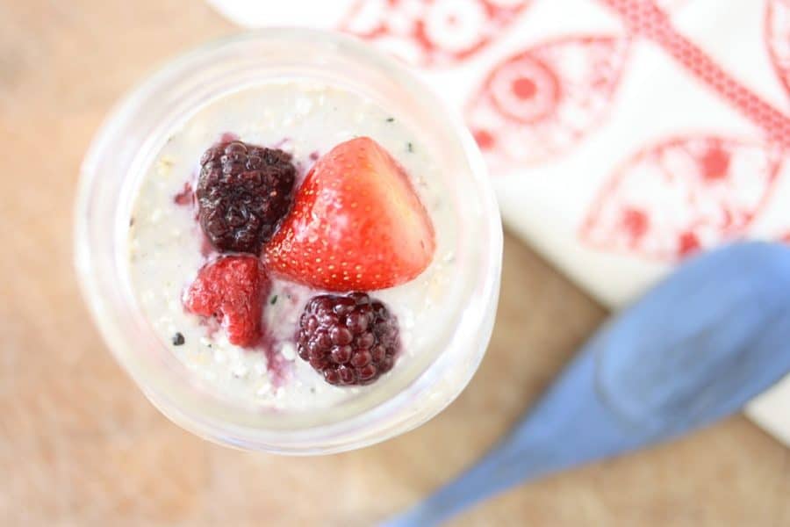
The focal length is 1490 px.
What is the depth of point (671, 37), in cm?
34.1
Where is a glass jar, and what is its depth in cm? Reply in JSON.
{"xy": [135, 159], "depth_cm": 29.2}
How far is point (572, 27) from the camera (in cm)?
34.2
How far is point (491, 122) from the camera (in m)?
0.346
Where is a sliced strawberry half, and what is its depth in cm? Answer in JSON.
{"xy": [353, 223], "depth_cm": 27.1}
